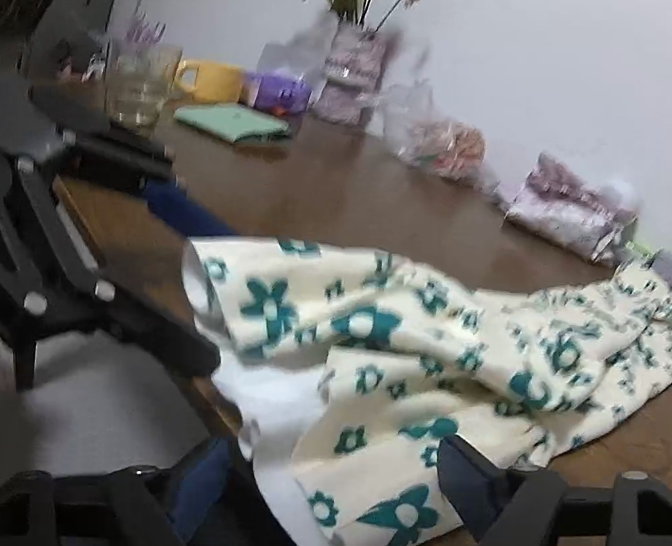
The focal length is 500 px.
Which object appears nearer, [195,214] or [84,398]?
[195,214]

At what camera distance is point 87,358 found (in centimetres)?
121.6

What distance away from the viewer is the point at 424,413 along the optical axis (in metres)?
0.188

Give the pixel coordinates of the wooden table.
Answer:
[334,192]

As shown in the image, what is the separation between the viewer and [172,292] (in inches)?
10.01

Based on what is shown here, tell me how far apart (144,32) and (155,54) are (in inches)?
81.00

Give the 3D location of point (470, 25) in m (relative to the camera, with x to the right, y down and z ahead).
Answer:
(0.285, -0.542, 0.963)

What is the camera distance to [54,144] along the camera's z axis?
0.187m

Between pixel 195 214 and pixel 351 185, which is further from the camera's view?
pixel 351 185

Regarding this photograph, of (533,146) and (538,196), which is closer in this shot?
(538,196)

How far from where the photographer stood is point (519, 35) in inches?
34.80

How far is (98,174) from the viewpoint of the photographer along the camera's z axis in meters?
0.216

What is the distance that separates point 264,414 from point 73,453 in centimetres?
99.9

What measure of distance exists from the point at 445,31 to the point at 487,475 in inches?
43.45

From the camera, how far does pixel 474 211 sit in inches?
26.67

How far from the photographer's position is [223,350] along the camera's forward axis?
7.84 inches

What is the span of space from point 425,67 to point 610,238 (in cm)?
61.6

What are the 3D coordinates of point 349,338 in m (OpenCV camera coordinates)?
(0.005, 0.026, 0.200)
